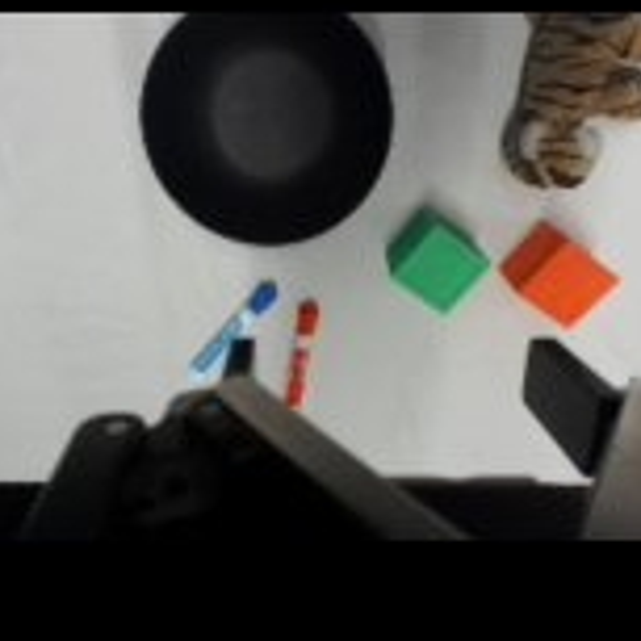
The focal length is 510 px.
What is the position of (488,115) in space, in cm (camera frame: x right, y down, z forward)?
(13.0, -16.0, 39.1)

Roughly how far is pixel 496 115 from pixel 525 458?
347 mm

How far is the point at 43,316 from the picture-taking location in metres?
0.474

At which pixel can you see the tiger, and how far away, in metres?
(584, 90), 0.327 metres

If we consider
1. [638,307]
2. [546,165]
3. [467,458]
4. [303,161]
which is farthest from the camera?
[467,458]

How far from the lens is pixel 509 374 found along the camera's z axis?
0.500 meters

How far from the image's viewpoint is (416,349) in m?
0.488

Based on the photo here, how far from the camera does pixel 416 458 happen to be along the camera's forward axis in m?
0.548

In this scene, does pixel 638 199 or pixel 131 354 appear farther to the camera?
pixel 131 354

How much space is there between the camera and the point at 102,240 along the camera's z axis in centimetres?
43.8

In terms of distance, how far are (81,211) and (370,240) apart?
0.253 meters

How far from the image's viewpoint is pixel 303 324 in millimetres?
463

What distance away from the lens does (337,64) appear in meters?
0.358

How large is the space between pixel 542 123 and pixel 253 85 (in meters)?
0.212

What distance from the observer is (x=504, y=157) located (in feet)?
1.321

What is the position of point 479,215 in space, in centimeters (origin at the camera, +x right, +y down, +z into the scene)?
(13.3, -8.9, 42.8)

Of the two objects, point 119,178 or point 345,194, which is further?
point 119,178

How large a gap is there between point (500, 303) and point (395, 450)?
0.619 ft
